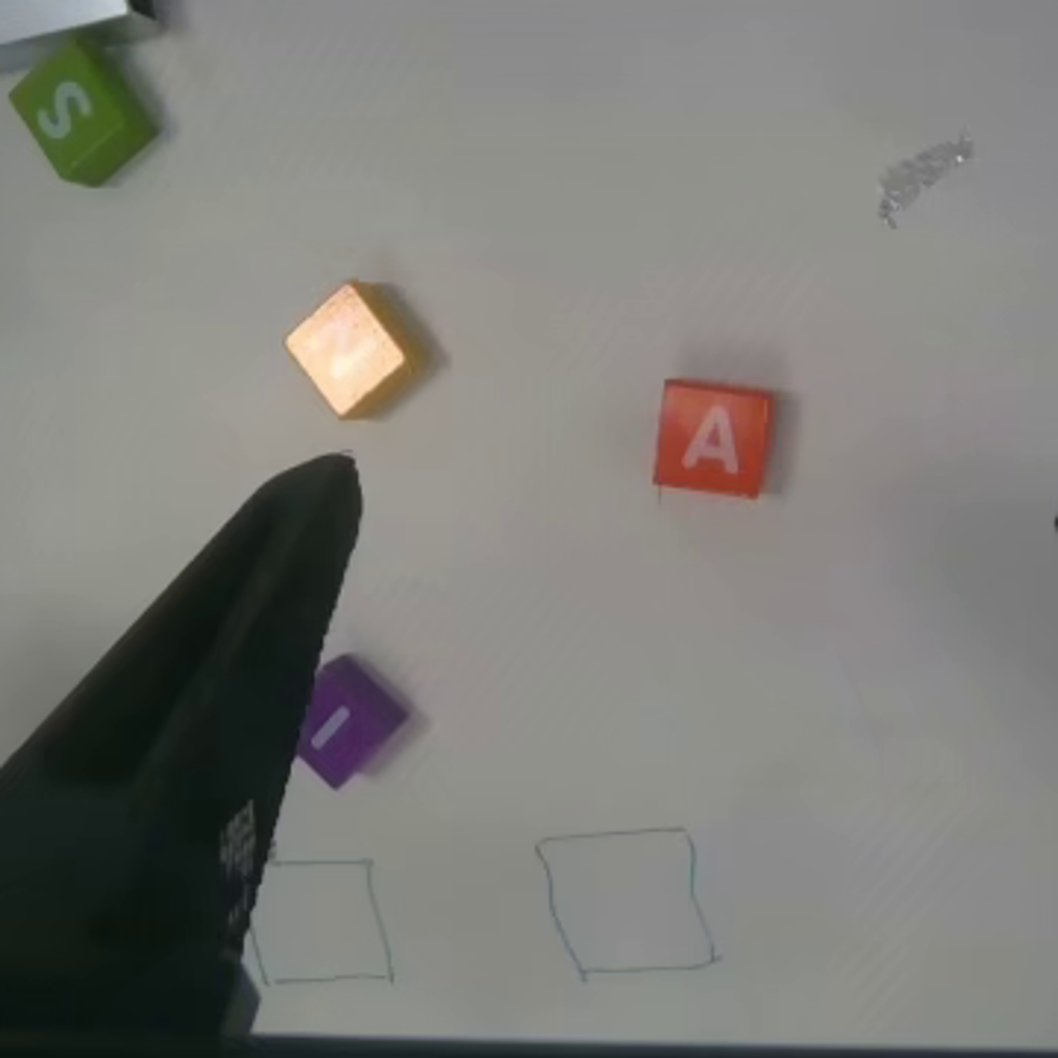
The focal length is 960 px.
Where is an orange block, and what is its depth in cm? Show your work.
Position in the image: (715, 415)
Endpoints: (658, 430), (769, 445)
Size in pixels = √((769 - 658)² + (445 - 430)²) = 112 px
True size ≈ 3.1 cm
Distance = focal length · true size / size in pixels = 960 · 3.1 / 112 = 26.6 cm
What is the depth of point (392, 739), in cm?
31.1
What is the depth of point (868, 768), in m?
0.286
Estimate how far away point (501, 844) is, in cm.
31.0
